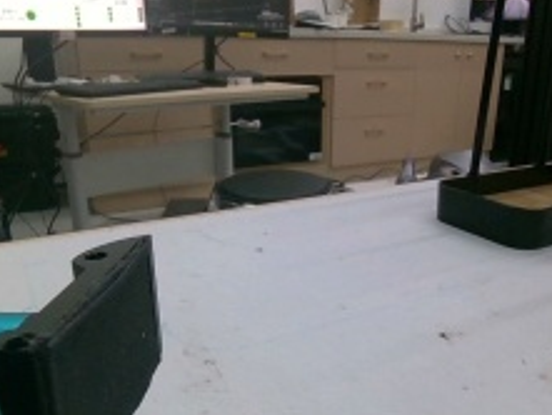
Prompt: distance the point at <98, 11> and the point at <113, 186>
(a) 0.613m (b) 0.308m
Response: a

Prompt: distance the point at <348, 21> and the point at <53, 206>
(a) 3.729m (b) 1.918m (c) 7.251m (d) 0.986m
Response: b

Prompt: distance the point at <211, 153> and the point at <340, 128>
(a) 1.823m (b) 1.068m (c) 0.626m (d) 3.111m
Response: b

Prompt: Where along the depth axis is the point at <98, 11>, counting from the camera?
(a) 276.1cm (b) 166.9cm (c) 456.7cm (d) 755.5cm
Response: b

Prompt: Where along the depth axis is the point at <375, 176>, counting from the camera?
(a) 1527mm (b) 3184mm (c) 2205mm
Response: b

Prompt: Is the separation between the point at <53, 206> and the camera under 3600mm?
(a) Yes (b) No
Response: a

